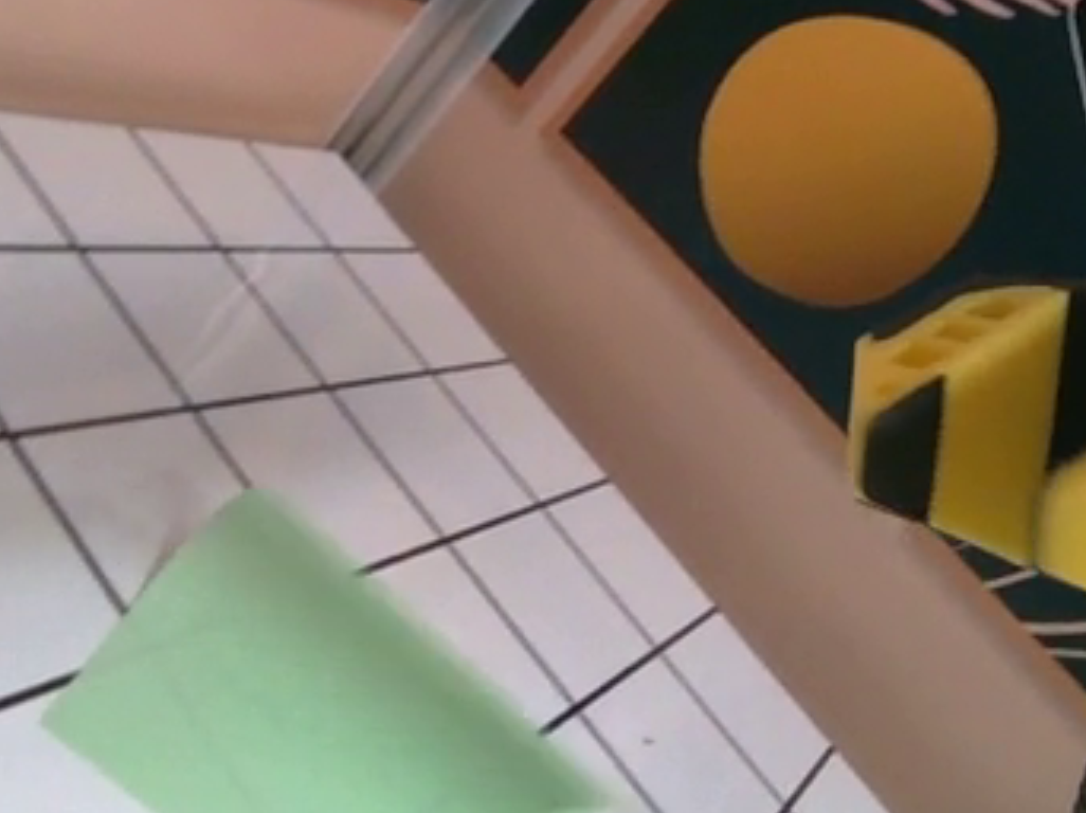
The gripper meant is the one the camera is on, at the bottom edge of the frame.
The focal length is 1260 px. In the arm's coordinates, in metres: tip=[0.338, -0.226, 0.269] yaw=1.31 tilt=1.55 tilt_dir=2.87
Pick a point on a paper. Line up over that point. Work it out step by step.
Paper: pixel (315, 735)
Spot straight below the gripper: below the image
Offset right in the image: about 0.114 m
Offset up in the image: about 0.274 m
Image right, in the arm's axes = (cos(yaw), sin(yaw)) = (cos(1.31), sin(1.31)) = (0.258, 0.966)
Image up, in the arm's axes = (-sin(yaw), cos(yaw)) = (-0.966, 0.258)
Move = offset right * image right + offset up * image up = 0.114 * (0.258, 0.966) + 0.274 * (-0.966, 0.258) = (-0.235, 0.181) m
Goal = tip + move = (0.338, -0.226) + (-0.235, 0.181) = (0.103, -0.045) m
Distance to move = sqrt((-0.235)^2 + 0.181^2) = 0.297 m
Already lined up (within 0.02 m)? 0.297 >= 0.02, so no
